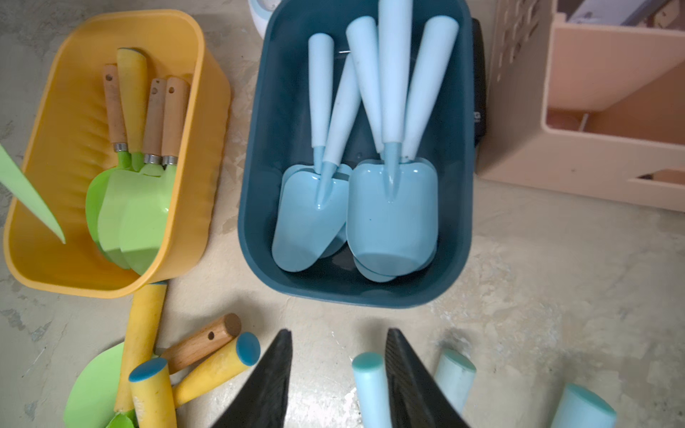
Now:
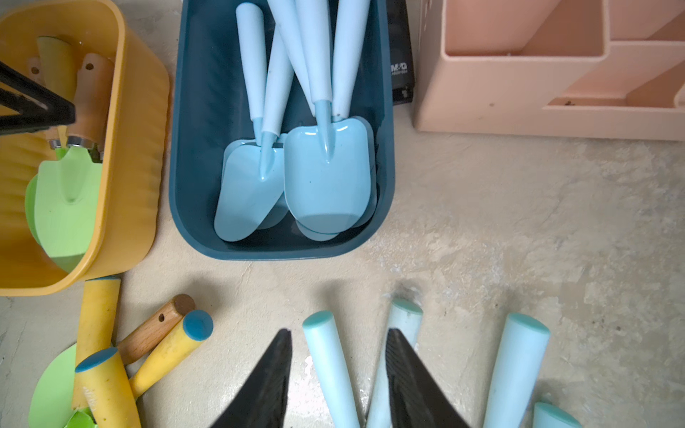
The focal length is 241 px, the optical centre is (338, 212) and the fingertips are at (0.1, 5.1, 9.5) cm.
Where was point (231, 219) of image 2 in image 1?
[289, 248]
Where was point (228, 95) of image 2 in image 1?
[291, 119]
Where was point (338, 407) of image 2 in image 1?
out of view
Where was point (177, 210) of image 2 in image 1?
[245, 235]
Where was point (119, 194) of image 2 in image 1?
[184, 206]
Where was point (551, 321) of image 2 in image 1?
[609, 397]
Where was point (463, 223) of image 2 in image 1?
[521, 279]
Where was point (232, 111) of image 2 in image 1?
[293, 135]
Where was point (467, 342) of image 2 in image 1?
[516, 404]
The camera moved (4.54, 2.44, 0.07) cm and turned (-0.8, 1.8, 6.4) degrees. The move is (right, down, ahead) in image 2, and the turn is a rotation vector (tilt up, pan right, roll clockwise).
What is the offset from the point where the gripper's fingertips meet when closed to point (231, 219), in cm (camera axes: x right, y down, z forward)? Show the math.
Match in image 1: (289, 248)
Lens distortion: small
Corrected for the turn = (289, 248) rotated by (0.8, -1.8, -6.4) degrees = (285, 250)
Disparity in x = 285 - 231 = 54 px
Pixels from centre = 285 - 338 = -53 px
Depth = (focal length · move right - pixels from centre · move ahead) / disparity = (241 · 4.54 - (-53) · 0.07) / 54 = (1094.14 - (-3.71)) / 54 = 1097.85 / 54 = 20.3 cm
Right of the camera = (x - centre x) · depth / focal length = (231 - 338) · 20.3 / 241 = -9.0 cm
Down from the camera = (y - centre y) · depth / focal length = (219 - 212) · 20.3 / 241 = 0.6 cm
Offset = (right, down, depth) - fingertips = (-9.0, 0.6, 20.3) - (0.1, 5.1, 9.5) = (-9.1, -4.5, 10.8) cm
Between the fingers? no
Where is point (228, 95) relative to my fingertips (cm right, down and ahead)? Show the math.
Match in image 1: (291, 119)
Lens distortion: small
Corrected for the turn = (291, 119) rotated by (0.8, -1.8, -6.4) degrees = (272, 121)
Disparity in x = 272 - 228 = 44 px
Pixels from centre = 272 - 338 = -66 px
Depth = (focal length · move right - pixels from centre · move ahead) / disparity = (241 · 4.54 - (-66) · 0.07) / 44 = (1094.14 - (-4.62)) / 44 = 1098.76 / 44 = 25.0 cm
Right of the camera ≈ -11.4 cm
Down from the camera ≈ -11.4 cm
Offset = (right, down, depth) - fingertips = (-11.4, -11.4, 25.0) - (0.1, 5.1, 9.5) = (-11.5, -16.5, 15.5) cm
Between the fingers? no
